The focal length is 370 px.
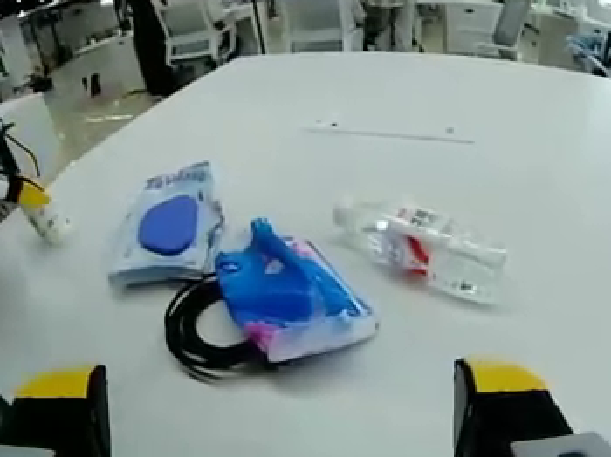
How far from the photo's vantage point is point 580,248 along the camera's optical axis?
1.038 ft

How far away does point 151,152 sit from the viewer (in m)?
0.616

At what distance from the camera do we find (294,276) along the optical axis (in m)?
0.287

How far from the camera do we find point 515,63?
874 mm

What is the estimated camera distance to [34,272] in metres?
0.381

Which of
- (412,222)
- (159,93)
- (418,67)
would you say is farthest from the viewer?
(159,93)

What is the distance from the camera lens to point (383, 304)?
0.307m

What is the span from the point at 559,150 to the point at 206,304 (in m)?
0.547

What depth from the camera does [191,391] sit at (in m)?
0.255

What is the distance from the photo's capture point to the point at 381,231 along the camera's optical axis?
1.080 ft

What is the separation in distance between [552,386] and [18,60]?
21.978 ft

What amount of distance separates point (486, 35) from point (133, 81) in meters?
3.877

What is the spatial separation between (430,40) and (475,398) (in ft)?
10.927

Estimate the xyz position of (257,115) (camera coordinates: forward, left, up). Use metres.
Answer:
(0.686, 0.091, 0.217)

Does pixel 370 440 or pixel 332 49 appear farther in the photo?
pixel 332 49

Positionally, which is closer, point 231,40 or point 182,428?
point 182,428

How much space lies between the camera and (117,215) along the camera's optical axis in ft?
1.520

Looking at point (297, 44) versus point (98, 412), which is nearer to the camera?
point (98, 412)

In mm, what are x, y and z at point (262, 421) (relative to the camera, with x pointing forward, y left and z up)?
(233, 28, -135)

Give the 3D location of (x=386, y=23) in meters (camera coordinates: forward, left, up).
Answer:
(2.315, -0.604, 1.452)

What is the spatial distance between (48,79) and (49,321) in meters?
6.141

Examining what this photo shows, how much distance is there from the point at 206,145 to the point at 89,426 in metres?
0.575

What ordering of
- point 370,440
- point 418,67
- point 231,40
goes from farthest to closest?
point 231,40
point 418,67
point 370,440
